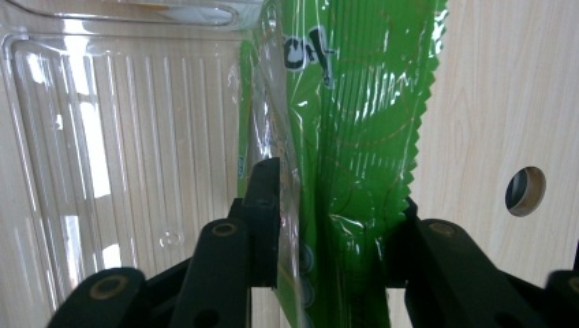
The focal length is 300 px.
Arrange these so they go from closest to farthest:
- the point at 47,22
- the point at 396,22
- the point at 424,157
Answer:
the point at 396,22
the point at 47,22
the point at 424,157

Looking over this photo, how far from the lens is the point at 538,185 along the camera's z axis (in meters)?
0.281

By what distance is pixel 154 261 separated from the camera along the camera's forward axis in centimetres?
20.0

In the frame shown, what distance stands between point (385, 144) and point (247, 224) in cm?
3.9

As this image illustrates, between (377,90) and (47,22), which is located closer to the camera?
(377,90)

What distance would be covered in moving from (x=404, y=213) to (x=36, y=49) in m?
0.202

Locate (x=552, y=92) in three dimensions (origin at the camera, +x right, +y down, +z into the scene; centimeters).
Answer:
(23.2, -6.3, 26.0)

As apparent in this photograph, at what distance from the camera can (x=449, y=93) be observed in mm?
233

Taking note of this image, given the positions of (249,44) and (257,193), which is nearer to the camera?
(257,193)

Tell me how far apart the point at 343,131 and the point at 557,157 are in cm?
31.8

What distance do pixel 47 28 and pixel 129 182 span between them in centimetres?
9.4

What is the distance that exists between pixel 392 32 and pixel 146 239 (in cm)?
19.3

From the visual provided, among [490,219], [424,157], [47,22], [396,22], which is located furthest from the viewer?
[490,219]

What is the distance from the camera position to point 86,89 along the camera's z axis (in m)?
0.170

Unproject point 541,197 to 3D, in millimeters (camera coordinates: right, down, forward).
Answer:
(244, 33, 285)

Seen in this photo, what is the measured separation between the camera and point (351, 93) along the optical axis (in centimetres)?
6.8

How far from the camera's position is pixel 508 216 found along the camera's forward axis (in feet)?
0.908

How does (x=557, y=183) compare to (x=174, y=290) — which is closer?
(x=174, y=290)

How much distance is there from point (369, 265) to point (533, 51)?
0.277 meters

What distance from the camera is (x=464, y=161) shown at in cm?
25.0

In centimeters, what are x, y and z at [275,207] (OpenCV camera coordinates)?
(-0.4, 1.1, 7.6)

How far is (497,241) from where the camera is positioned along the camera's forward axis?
0.279 meters

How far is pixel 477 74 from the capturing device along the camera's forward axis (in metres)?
0.236
